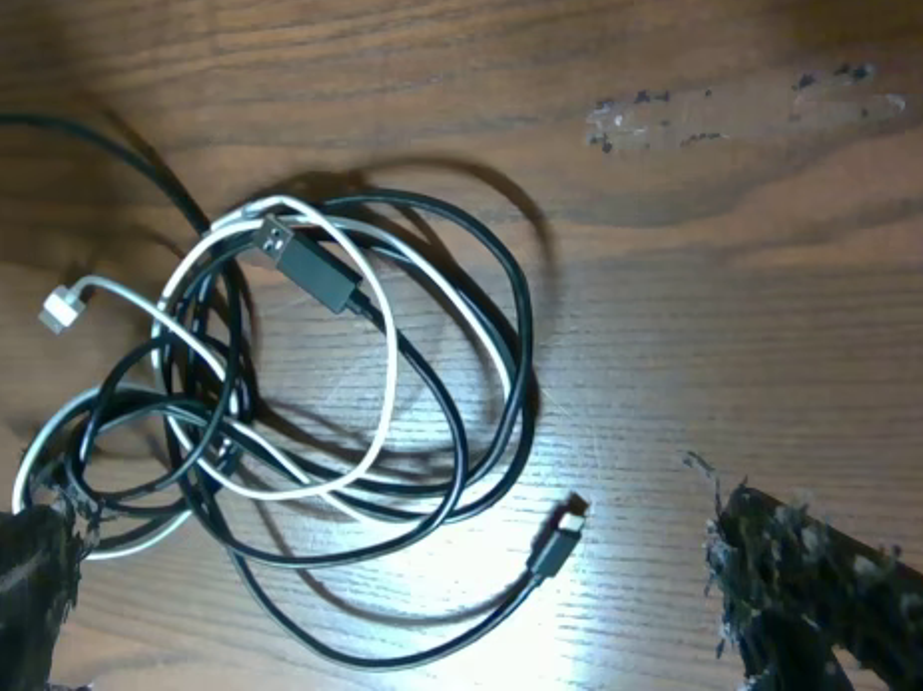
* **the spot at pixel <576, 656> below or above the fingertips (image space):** below
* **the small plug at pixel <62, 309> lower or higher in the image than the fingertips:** higher
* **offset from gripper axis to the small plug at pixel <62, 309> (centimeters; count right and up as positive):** -13.2, -3.4
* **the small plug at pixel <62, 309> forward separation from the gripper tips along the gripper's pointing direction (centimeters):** 17.8
